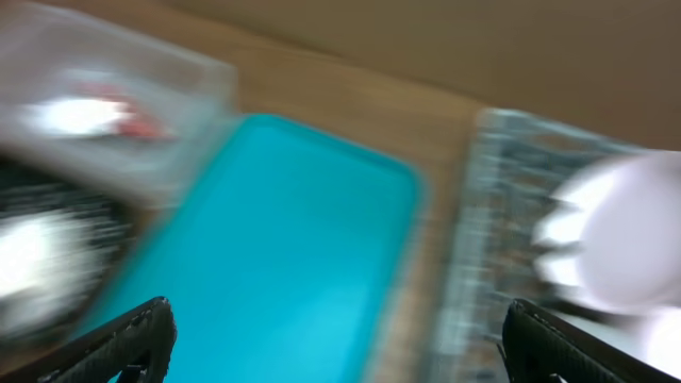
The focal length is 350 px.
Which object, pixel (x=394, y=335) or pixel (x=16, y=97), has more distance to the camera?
That would be pixel (x=16, y=97).
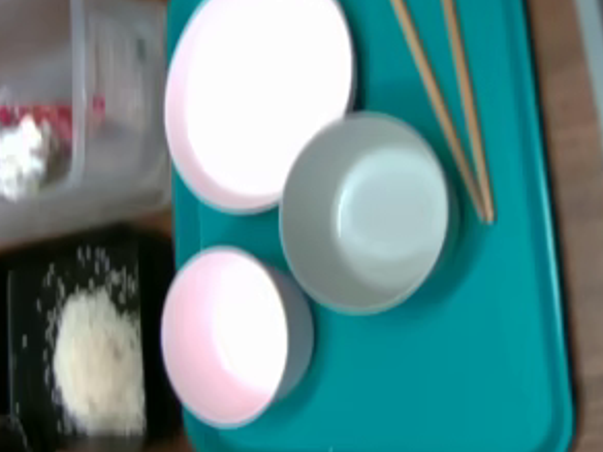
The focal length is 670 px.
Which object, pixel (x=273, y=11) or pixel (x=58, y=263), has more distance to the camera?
That would be pixel (x=58, y=263).
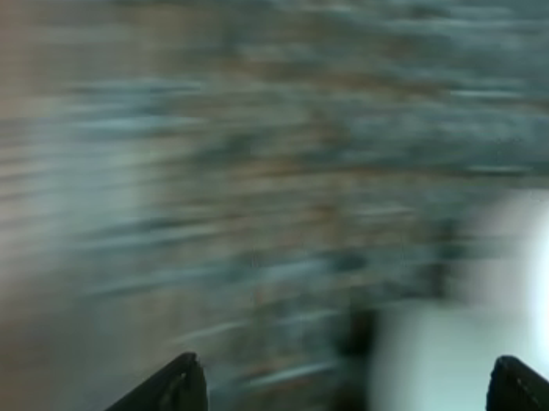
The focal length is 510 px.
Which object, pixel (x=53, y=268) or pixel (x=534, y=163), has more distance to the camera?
That would be pixel (x=534, y=163).
